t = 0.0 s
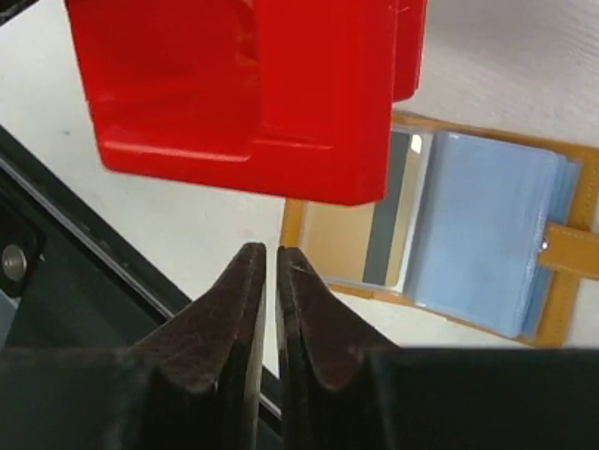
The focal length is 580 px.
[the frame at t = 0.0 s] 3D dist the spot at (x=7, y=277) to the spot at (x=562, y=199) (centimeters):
43.2
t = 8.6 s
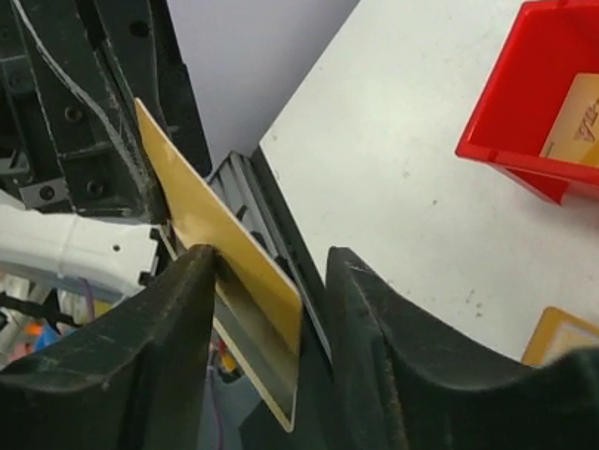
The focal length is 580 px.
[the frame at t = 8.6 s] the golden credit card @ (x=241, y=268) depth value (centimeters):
14.0
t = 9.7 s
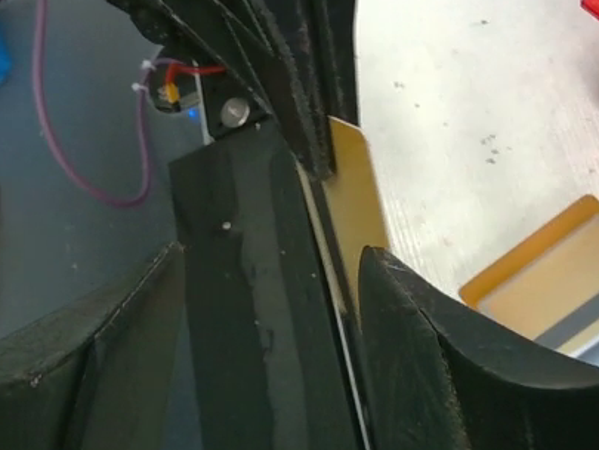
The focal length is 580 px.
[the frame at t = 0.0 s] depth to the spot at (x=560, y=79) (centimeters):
28.5
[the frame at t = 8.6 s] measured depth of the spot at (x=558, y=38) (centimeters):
39.7
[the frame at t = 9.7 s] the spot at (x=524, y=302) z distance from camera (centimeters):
36.8
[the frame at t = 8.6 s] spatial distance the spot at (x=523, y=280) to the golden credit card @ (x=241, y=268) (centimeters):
32.7
